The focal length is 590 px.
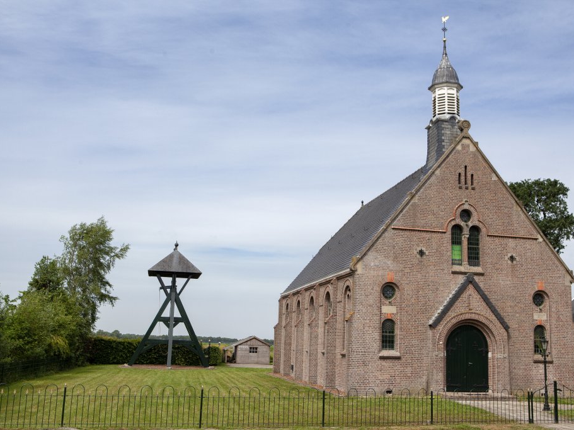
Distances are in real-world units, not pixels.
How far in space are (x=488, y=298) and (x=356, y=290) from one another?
21.7 feet

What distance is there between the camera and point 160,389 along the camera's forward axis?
28.8 m

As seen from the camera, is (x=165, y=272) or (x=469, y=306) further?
(x=165, y=272)

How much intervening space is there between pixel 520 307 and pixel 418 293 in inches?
212

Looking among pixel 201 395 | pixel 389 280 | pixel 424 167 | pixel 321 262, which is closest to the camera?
pixel 201 395

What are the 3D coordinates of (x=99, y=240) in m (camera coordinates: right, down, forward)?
(-17.94, 2.41, 56.76)

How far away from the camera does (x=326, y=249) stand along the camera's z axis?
4267 centimetres

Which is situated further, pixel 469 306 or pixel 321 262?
pixel 321 262

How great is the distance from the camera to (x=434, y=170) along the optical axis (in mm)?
28869

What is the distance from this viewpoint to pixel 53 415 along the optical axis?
1938cm

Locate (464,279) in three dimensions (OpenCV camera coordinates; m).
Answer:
(8.51, 3.08, 28.05)

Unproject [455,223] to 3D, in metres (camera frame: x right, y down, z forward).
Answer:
(8.22, 0.43, 28.63)

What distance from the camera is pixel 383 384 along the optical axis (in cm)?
2626

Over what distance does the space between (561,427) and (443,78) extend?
791 inches

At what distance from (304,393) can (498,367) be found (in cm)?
891

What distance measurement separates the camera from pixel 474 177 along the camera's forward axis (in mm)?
29310

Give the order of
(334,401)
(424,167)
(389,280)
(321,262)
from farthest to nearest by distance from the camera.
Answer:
1. (321,262)
2. (424,167)
3. (389,280)
4. (334,401)

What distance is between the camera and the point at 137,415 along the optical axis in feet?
64.0

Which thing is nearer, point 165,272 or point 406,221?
point 406,221

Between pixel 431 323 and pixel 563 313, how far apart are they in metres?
7.42

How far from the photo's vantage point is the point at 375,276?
27310mm

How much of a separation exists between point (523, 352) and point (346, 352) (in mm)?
8721

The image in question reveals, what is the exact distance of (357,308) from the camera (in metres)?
26.8
